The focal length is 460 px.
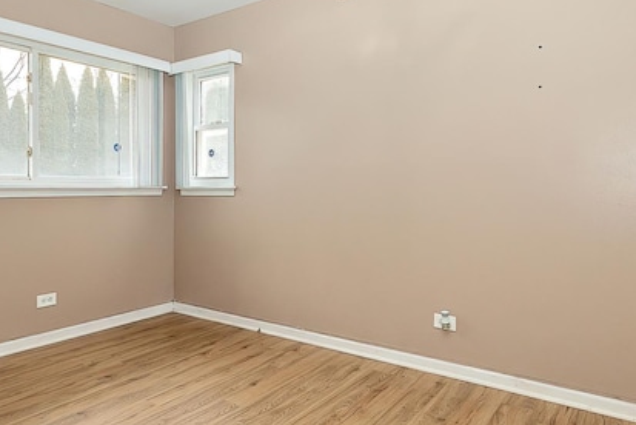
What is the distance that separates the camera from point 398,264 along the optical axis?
3142 millimetres

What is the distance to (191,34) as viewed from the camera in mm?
4195

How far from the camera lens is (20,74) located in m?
3.30

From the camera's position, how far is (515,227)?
271cm

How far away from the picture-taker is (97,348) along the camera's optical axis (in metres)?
3.40

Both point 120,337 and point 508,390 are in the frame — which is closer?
point 508,390

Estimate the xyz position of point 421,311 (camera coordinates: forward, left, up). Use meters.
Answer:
(3.07, -0.68, -0.66)

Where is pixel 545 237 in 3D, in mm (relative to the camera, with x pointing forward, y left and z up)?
(2620, -1287, -141)

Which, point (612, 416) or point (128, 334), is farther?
point (128, 334)

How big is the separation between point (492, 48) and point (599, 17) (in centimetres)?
55

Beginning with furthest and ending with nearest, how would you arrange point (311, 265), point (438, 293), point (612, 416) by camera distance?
1. point (311, 265)
2. point (438, 293)
3. point (612, 416)

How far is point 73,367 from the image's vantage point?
3.05 m

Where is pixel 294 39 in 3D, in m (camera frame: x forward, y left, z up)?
(3.55, 0.18, 1.36)

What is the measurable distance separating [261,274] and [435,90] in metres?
2.01

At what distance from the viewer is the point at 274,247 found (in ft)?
12.3

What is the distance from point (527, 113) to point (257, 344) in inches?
97.5

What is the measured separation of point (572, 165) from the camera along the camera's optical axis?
2.53 meters

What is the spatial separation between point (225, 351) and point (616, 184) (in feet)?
8.89

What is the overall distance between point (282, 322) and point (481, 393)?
5.26 feet

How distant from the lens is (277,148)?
3.68 meters

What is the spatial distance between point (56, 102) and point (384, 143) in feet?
8.42

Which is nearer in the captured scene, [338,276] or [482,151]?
[482,151]

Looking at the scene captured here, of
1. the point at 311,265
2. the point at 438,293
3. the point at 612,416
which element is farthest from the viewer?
the point at 311,265
